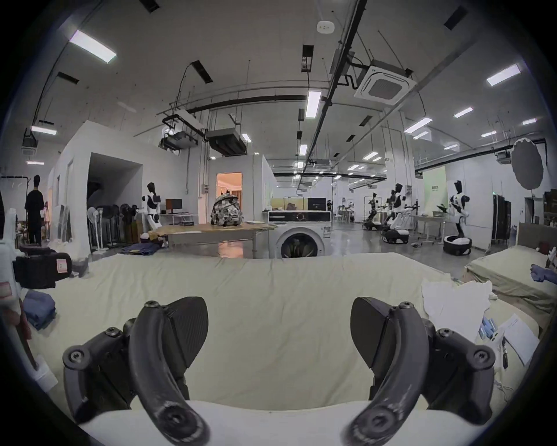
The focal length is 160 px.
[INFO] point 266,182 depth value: 7.19 m
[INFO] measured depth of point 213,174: 6.46 m
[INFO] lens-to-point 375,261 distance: 0.82 m
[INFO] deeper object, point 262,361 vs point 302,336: point 302,336
